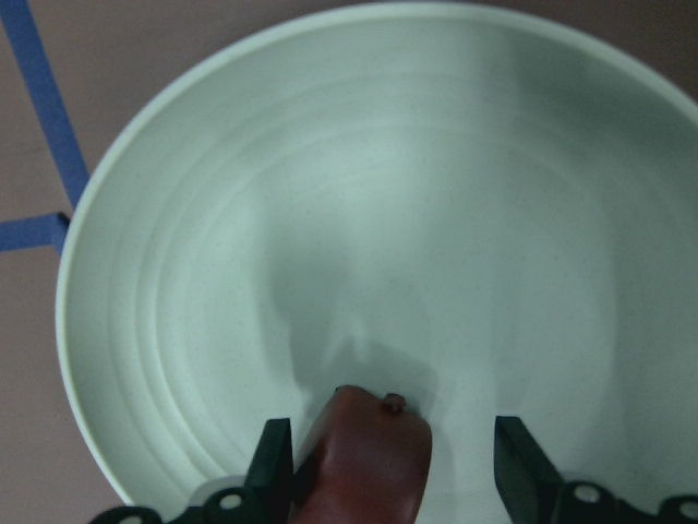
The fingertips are 1.7 centimeters off the table.
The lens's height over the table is 14.6 centimeters.
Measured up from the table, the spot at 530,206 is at 0.0 centimeters.
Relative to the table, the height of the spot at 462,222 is 0.0 centimeters.
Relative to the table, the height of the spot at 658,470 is 1.6 centimeters.
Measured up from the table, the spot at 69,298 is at 2.2 centimeters.
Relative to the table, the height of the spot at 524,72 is 1.6 centimeters.
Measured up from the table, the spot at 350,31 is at 1.7 centimeters.
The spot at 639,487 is 1.6 centimeters above the table.
